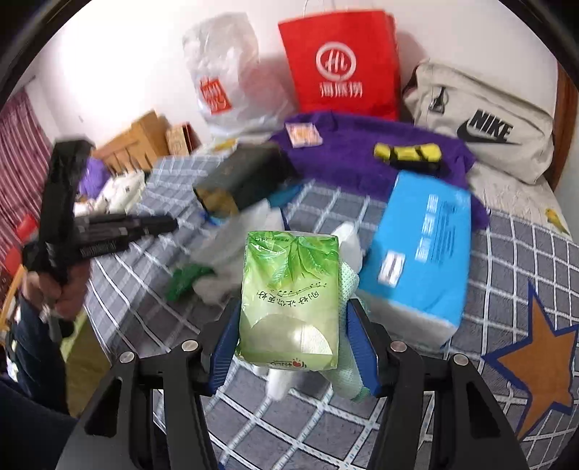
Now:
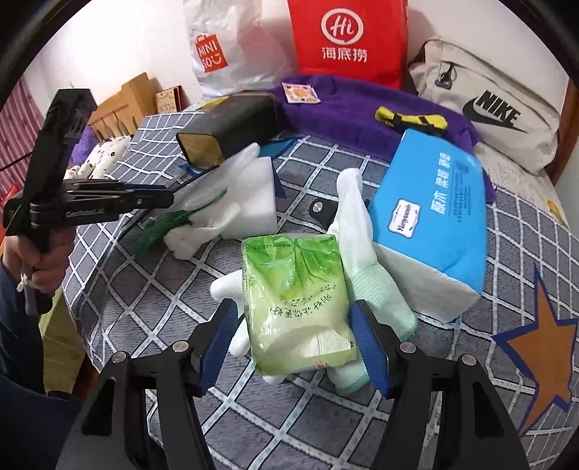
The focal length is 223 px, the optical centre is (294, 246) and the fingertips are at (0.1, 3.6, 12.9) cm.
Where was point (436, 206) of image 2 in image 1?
[421, 252]
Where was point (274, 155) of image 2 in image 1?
[284, 203]
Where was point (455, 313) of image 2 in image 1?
[440, 341]
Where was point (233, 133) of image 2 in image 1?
[245, 186]
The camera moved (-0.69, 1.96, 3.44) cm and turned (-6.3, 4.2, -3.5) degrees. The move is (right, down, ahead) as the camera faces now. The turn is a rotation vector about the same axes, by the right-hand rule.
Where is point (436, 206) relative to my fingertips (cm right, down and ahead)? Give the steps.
Match in image 1: (421, 252)
Lens distortion: too large to triangulate
Estimated depth ≈ 11.9 cm
Right of the camera ≈ 9.1 cm
Down from the camera ≈ -2.5 cm
From the fingertips = (right, down, depth) − fingertips = (9.1, -2.5, 11.9) − (0.1, 3.6, 12.9) = (9.0, -6.1, -1.0) cm
Would closing now pinch that exact spot? no
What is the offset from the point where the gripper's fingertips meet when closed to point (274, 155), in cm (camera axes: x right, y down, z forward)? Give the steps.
Match in image 1: (284, 203)
Lens distortion: too large to triangulate
Estimated depth ≈ 25.9 cm
Right of the camera ≈ -2.4 cm
Down from the camera ≈ -11.2 cm
From the fingertips = (right, down, depth) − fingertips = (-2.4, -11.2, 25.9) − (0.1, 3.6, 12.9) = (-2.5, -14.8, 13.0) cm
Would closing now pinch that exact spot? no
